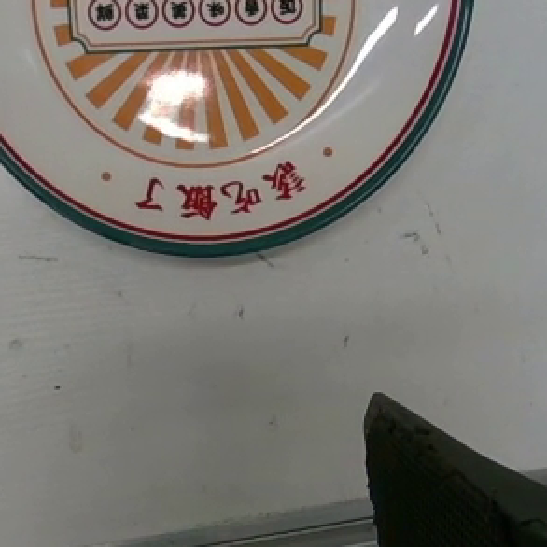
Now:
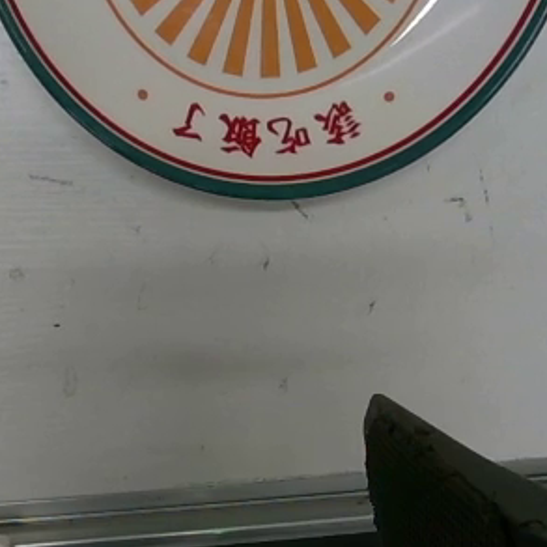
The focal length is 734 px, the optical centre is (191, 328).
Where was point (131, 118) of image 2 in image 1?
[97, 198]
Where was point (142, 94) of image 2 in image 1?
[106, 176]
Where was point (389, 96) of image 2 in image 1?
[327, 151]
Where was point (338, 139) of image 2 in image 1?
[286, 194]
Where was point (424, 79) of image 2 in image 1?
[357, 132]
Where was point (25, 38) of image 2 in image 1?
out of view
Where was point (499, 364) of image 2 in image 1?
[478, 384]
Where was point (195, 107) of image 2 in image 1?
[154, 181]
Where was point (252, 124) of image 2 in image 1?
[207, 190]
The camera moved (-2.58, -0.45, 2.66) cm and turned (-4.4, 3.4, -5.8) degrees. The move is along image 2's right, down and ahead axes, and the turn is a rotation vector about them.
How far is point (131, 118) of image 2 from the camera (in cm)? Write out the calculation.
Same point in image 1: (97, 198)
Lens distortion: small
With the camera's turn undone = (97, 198) rotated by (4.4, -3.4, 5.8) degrees = (67, 126)
Shift in x = 67 − 131 = -64 px
Pixels from centre = 67 − 191 = -124 px
Depth = (focal length × move right − pixels from centre × move ahead) ÷ shift = (734 × (-2.58) − (-124) × 2.66) ÷ (-64) = (-1893.72 − (-329.84)) ÷ (-64) = -1563.88 ÷ (-64) = 24.4 cm
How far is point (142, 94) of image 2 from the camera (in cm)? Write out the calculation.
Same point in image 1: (106, 176)
Lens distortion: small
With the camera's turn undone = (106, 176) rotated by (4.4, -3.4, 5.8) degrees = (79, 104)
Shift in x = 79 − 142 = -63 px
Pixels from centre = 79 − 191 = -112 px
Depth = (focal length × move right − pixels from centre × move ahead) ÷ shift = (734 × (-2.58) − (-112) × 2.66) ÷ (-63) = (-1893.72 − (-297.92)) ÷ (-63) = -1595.8 ÷ (-63) = 25.3 cm
